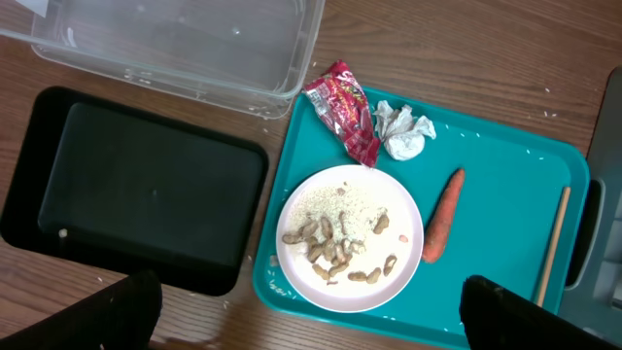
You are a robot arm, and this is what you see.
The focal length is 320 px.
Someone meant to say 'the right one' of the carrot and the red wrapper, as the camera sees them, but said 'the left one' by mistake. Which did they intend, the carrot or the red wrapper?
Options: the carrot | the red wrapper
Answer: the carrot
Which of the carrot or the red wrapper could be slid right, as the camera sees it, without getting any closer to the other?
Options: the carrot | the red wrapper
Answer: the carrot
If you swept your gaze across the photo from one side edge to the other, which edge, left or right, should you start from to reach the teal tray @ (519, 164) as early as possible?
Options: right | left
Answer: right
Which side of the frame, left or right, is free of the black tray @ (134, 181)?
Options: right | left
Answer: right
